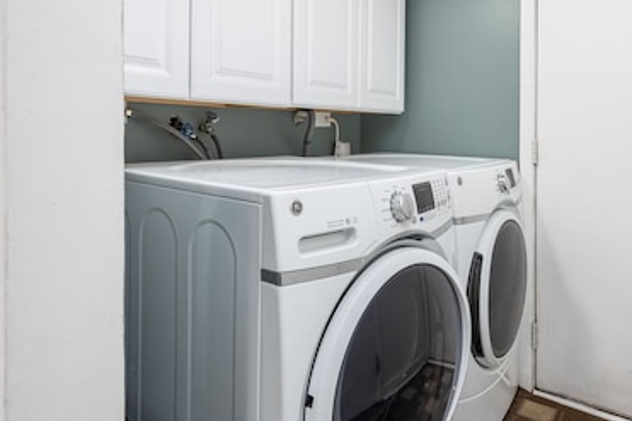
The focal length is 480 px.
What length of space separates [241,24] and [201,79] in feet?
0.78

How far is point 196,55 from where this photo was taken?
1.44 meters

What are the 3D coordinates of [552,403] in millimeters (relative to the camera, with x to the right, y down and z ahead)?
(1030, 829, 2030)

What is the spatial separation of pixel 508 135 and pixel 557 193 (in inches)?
13.0

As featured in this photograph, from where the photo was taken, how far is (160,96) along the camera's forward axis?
139 centimetres

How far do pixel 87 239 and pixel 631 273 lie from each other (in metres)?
1.92

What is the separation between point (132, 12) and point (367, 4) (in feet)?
3.53

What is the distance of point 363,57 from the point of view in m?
2.03

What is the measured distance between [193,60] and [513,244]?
1257 millimetres

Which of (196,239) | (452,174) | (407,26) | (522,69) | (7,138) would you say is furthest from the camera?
(407,26)

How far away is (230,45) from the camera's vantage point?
152cm

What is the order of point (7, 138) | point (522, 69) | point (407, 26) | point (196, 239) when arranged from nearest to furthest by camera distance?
1. point (7, 138)
2. point (196, 239)
3. point (522, 69)
4. point (407, 26)

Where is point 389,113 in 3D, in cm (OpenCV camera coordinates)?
(37, -49, 233)

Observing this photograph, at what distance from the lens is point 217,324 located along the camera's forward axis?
1.04 m

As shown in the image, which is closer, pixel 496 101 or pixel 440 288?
pixel 440 288

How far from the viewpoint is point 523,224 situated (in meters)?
2.02

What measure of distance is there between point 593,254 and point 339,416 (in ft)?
4.68

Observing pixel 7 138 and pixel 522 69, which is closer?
pixel 7 138

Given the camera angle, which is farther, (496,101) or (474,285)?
(496,101)

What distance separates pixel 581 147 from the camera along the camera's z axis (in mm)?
1865

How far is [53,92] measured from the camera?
0.67 m

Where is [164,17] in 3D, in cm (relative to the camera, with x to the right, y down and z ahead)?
(-40, -53, 136)

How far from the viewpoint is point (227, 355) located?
3.34 feet
